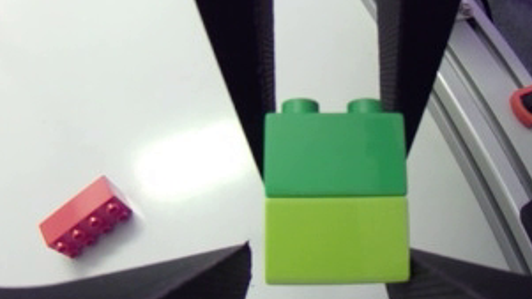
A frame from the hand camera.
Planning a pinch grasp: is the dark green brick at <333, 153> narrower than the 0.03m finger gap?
Yep.
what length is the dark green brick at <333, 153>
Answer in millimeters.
I'd put the dark green brick at <333, 153> at 31mm.
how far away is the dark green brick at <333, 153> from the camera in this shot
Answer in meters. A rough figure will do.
The dark green brick at <333, 153> sits about 0.09m away.
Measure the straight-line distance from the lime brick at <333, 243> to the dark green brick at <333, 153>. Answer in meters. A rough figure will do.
Roughly 0.02m in a straight line.
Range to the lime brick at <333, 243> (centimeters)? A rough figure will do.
The lime brick at <333, 243> sits about 9cm away.
